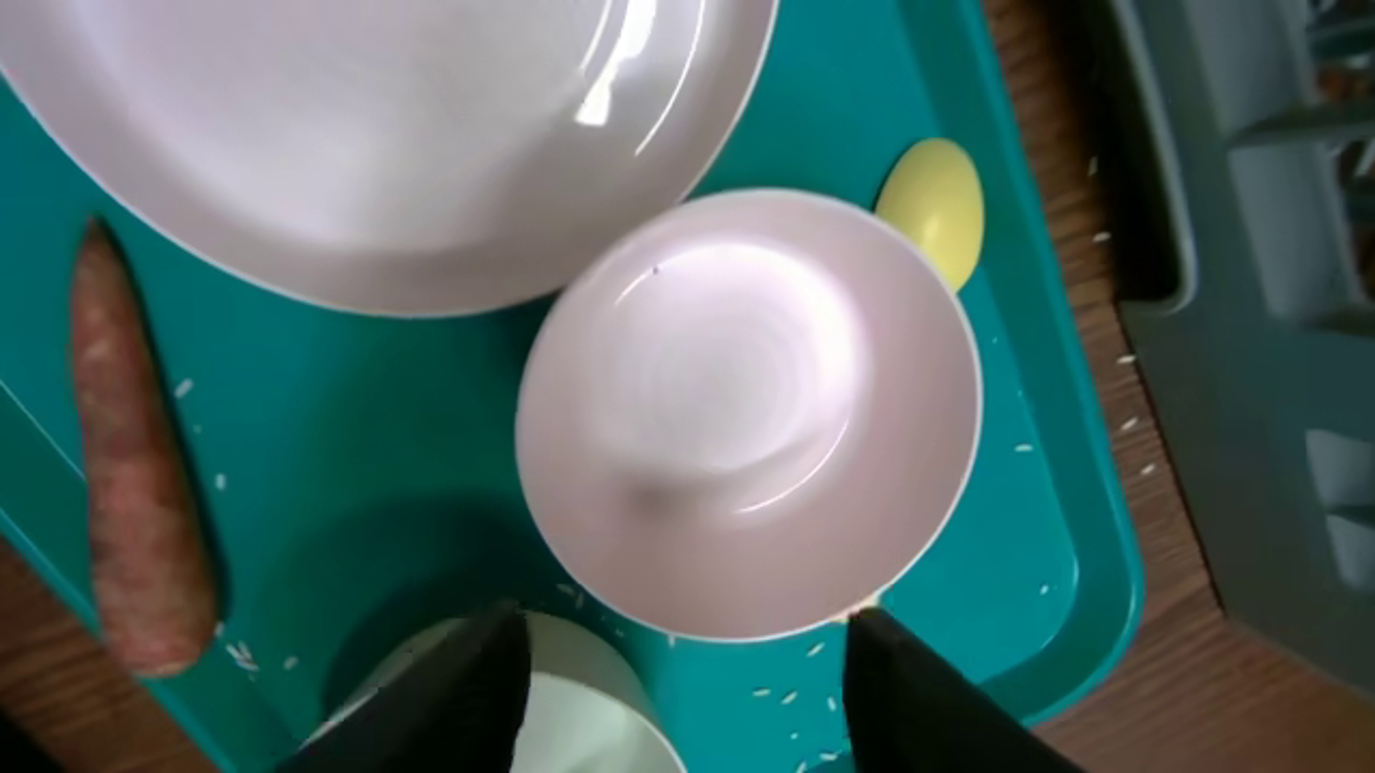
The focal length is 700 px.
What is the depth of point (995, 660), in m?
0.269
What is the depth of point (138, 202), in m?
0.166
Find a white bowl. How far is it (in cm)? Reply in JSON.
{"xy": [398, 153], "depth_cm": 18.3}
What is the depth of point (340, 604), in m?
0.222
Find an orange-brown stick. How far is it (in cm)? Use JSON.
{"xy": [151, 565], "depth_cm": 18.8}
